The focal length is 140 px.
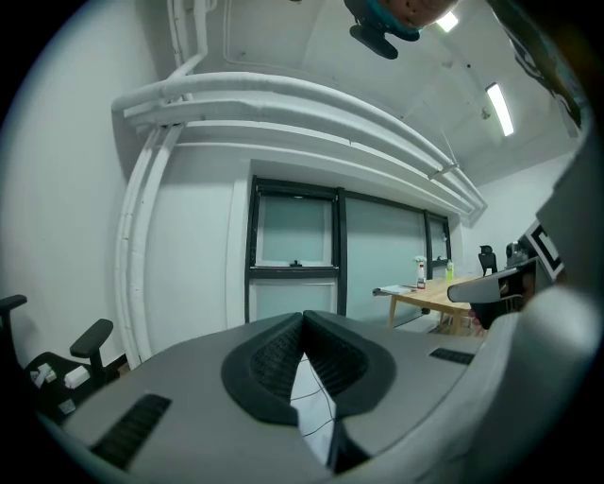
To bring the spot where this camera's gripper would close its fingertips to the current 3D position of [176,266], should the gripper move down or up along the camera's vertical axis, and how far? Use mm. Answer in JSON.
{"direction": "down", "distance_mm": 128}

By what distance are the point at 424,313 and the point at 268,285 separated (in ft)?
7.963

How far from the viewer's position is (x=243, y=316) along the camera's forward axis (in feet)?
3.420

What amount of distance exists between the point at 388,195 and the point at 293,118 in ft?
4.472

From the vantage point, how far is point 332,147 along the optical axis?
3.696 ft

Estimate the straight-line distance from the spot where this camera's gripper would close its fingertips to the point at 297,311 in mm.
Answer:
1319

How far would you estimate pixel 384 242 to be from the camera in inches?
62.72

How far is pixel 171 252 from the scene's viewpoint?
0.773 metres

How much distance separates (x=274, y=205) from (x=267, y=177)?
281 millimetres

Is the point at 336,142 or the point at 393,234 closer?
the point at 336,142

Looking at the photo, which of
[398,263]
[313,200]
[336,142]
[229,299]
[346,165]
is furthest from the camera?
[398,263]

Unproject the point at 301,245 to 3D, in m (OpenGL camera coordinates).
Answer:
(0.009, -0.059, -1.369)

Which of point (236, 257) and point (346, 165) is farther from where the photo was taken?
point (346, 165)

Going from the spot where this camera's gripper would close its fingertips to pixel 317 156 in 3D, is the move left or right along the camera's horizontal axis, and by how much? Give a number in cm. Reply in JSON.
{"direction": "right", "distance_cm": 14.1}

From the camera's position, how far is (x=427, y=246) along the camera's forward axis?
1.804m

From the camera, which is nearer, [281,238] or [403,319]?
[281,238]

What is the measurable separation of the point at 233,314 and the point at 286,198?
1.085m

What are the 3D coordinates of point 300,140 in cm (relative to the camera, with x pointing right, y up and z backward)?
(0.0, 82.9, -105.6)

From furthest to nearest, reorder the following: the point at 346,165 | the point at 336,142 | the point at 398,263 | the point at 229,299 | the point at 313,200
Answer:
the point at 398,263 → the point at 313,200 → the point at 346,165 → the point at 336,142 → the point at 229,299

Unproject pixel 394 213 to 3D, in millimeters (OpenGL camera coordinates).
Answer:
(1285, 355, -1719)

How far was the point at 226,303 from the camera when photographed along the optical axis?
0.824 meters

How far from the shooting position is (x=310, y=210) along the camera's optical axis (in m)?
1.426

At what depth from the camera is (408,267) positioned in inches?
65.33

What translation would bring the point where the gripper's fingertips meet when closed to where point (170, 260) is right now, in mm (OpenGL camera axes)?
(-894, -92, -655)

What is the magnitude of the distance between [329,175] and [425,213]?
1857 millimetres

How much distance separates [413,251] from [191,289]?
254.5cm

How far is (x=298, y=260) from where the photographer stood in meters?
1.345
